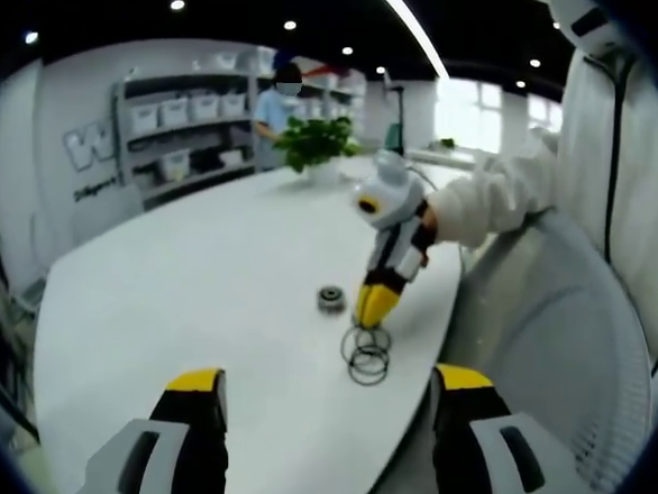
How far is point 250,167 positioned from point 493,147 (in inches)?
178.71

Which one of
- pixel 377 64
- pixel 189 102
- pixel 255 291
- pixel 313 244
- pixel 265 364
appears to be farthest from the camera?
pixel 377 64

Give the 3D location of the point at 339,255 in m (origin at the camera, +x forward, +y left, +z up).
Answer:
(0.470, -0.021, -0.016)

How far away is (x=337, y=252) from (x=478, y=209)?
0.938 feet

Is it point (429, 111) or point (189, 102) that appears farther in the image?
point (429, 111)

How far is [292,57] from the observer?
2941 millimetres

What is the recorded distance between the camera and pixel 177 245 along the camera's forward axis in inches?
21.13

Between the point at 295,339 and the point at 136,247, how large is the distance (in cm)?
59.9

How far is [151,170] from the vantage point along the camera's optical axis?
195.9 centimetres

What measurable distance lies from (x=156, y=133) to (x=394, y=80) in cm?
494.1

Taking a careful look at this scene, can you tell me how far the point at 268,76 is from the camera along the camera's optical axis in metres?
2.197

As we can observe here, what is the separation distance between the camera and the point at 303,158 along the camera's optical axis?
908 mm

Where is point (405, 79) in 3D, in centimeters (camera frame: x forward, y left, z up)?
(417.6, -171.4, 375.9)

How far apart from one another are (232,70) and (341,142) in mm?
2059

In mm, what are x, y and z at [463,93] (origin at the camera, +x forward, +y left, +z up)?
(3659, -2792, 3240)

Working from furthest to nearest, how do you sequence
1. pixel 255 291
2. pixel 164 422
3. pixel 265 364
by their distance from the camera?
pixel 255 291
pixel 265 364
pixel 164 422

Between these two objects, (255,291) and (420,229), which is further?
(255,291)

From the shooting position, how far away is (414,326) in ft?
0.969

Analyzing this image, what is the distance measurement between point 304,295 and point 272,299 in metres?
0.051

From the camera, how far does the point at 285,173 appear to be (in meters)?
1.344

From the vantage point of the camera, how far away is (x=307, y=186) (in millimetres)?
995

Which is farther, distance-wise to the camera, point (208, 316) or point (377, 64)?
point (377, 64)

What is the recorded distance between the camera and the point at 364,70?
13.794 feet
